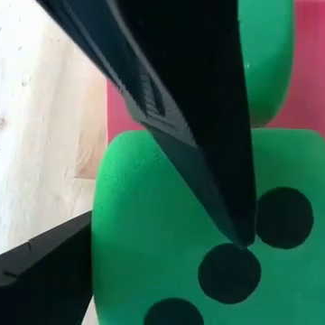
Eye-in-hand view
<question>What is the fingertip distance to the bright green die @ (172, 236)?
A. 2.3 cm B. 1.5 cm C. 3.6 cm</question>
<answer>C.</answer>
